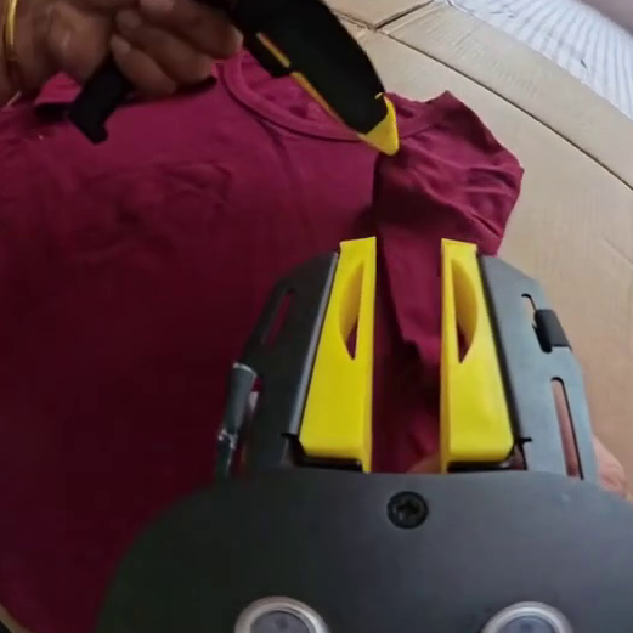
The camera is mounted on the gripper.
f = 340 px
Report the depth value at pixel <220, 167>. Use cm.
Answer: ~35.1 cm.
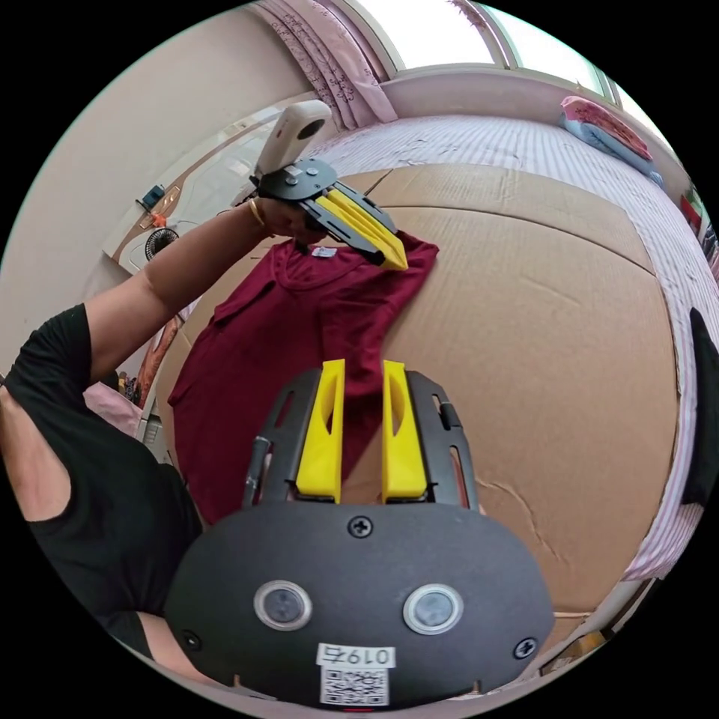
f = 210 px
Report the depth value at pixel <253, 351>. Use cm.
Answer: ~47.2 cm.
